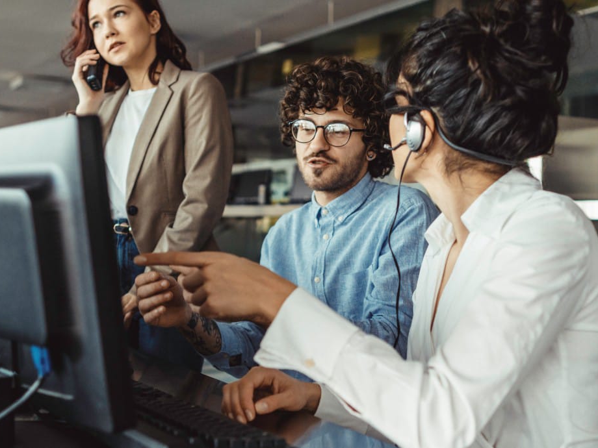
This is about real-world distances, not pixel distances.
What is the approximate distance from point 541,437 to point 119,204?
1192mm

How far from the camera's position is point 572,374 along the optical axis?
86 centimetres

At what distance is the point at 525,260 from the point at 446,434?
231mm

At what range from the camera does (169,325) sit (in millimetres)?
1086

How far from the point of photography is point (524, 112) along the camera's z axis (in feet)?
3.00

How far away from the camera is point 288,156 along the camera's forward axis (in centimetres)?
932

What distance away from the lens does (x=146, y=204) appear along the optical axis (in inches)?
64.8

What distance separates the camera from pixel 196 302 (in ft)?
2.59

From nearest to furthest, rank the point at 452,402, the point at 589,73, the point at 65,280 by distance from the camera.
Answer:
1. the point at 65,280
2. the point at 452,402
3. the point at 589,73

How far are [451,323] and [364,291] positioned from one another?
525 mm

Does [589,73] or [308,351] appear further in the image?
[589,73]

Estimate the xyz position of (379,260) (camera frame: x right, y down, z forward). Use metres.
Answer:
(0.19, 0.09, 1.49)

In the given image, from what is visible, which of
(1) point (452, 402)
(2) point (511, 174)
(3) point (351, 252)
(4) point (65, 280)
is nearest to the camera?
(4) point (65, 280)

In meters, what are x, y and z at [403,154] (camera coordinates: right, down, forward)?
(0.17, -0.11, 1.05)

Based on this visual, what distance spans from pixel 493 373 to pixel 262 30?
238 inches

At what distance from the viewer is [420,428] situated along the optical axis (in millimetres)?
717

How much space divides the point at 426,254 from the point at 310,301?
0.46 meters

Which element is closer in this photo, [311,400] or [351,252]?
[311,400]

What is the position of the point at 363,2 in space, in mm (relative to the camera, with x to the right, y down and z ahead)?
(543, -1879, 5438)

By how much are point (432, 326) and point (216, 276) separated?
47cm

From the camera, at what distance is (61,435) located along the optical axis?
0.80 m

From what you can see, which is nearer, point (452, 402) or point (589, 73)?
point (452, 402)

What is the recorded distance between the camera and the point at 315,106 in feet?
5.49
